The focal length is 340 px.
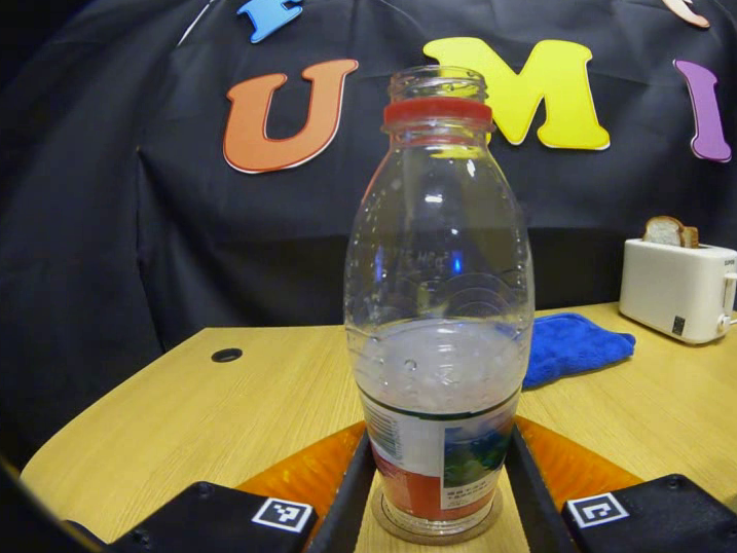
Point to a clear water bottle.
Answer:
(438,323)

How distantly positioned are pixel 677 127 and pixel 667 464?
68.5 centimetres

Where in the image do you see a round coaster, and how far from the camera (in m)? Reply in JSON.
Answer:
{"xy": [394, 527], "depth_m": 0.130}

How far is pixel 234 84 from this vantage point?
22.56 inches

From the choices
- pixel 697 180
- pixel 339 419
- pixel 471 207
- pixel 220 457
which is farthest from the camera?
pixel 697 180

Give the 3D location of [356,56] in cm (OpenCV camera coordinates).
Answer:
(-5.9, -50.1, 51.6)

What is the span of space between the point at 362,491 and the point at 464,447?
1.80 inches

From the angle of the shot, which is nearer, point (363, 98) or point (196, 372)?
point (196, 372)

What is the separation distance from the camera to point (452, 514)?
105mm

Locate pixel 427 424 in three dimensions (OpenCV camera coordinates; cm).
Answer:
(1.6, 5.1, 8.8)

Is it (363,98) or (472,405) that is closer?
(472,405)

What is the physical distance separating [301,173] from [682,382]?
0.66 m

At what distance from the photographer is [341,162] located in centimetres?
53.2

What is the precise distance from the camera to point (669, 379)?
221 mm

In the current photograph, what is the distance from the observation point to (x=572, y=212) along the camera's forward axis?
0.45 m

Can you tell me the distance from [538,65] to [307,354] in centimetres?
69.2

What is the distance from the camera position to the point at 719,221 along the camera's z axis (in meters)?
0.37

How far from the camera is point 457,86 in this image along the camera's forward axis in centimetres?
7.9

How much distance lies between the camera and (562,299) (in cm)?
49.2
